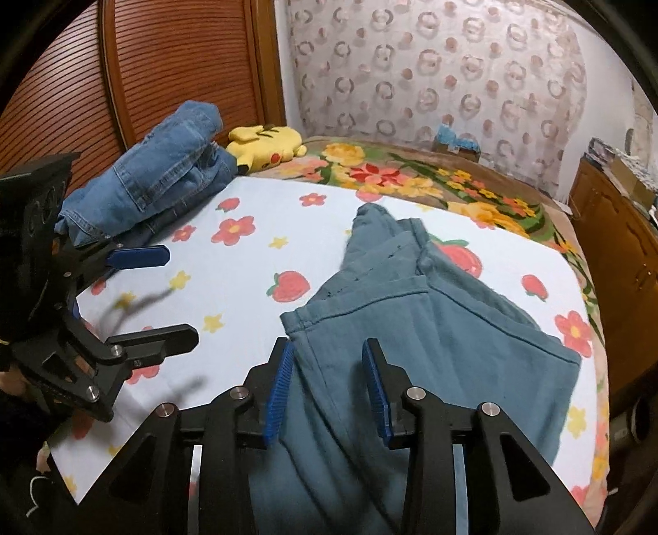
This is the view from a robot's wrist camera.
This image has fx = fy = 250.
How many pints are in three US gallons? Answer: There are 24 pints in three US gallons.
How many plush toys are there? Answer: There is one plush toy.
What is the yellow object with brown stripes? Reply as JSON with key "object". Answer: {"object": "plush toy"}
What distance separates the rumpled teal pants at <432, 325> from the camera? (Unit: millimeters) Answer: Somewhere near 162 mm.
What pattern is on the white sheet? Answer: strawberries and flowers
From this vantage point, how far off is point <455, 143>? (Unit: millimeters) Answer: I'd say 1375 mm.
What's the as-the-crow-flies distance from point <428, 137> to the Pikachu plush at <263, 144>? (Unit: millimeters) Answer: My estimate is 1252 mm.
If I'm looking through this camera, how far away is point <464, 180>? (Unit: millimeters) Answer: About 933 mm from the camera.
